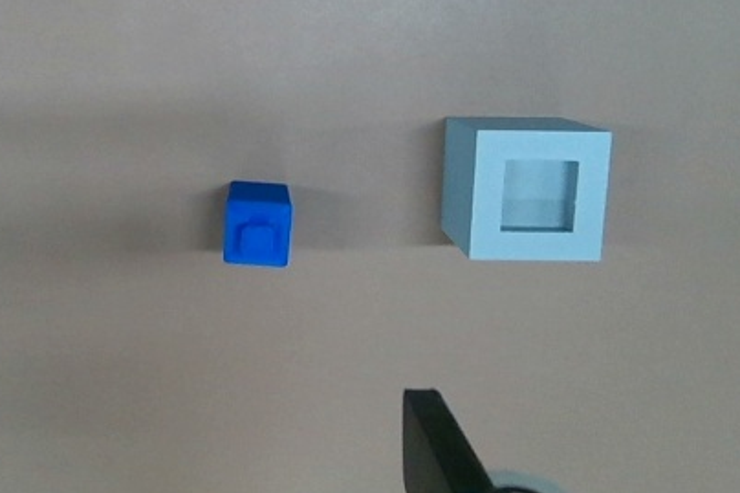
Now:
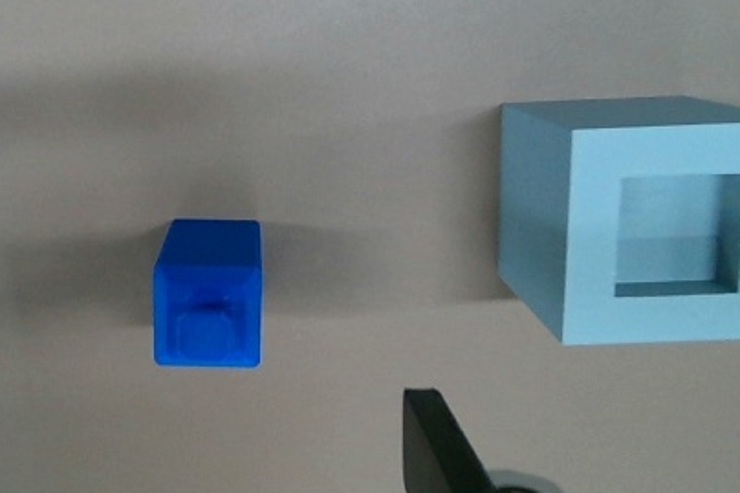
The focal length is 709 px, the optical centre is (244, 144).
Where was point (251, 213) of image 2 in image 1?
[282, 179]
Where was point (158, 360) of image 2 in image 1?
[226, 259]
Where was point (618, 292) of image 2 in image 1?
[502, 229]
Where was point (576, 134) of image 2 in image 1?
[479, 133]
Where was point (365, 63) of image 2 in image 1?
[360, 86]
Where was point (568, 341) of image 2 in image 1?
[472, 257]
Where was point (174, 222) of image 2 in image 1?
[232, 182]
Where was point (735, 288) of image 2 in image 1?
[571, 229]
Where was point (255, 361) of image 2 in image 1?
[284, 263]
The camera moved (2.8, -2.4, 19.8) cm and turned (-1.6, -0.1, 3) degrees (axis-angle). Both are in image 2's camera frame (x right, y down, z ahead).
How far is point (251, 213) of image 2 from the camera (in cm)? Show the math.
Match in image 1: (282, 179)
Lens distortion: small
With the camera's turn undone = (282, 179) rotated by (1.6, 0.1, -3) degrees = (284, 157)
Shift in y = 157 - 213 = -56 px
Pixels from centre = 157 - 144 = 13 px
Depth = (focal length * move down - pixels from centre * move ahead) / shift = (709 * (-2.4) - 13 * 19.8) / (-56) = (-1701.6 - 257.4) / (-56) = -1959 / (-56) = 35.0 cm
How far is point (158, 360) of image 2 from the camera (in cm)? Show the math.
Match in image 1: (226, 259)
Lens distortion: small
With the camera's turn undone = (226, 259) rotated by (1.6, 0.1, -3) degrees = (233, 240)
Shift in y = 240 - 360 = -120 px
Pixels from centre = 240 - 144 = 96 px
Depth = (focal length * move down - pixels from centre * move ahead) / shift = (709 * (-2.4) - 96 * 19.8) / (-120) = (-1701.6 - 1900.8) / (-120) = -3602.4 / (-120) = 30.0 cm
